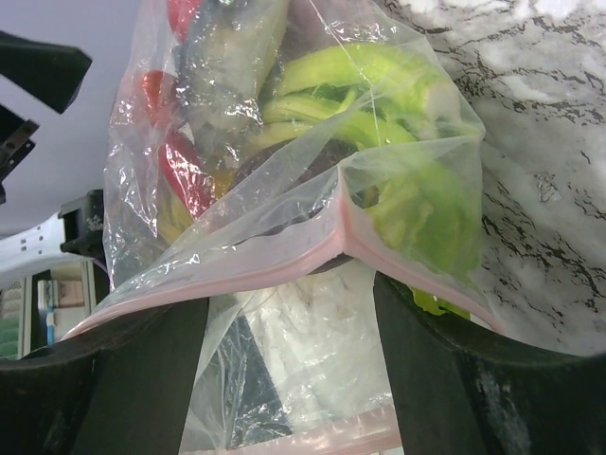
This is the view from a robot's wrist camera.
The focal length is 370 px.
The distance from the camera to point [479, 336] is 8 cm.
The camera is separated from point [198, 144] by 18 cm.
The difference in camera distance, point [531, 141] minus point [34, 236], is -35 cm.
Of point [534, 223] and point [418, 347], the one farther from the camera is point [534, 223].
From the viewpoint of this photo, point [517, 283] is 14 cm away.
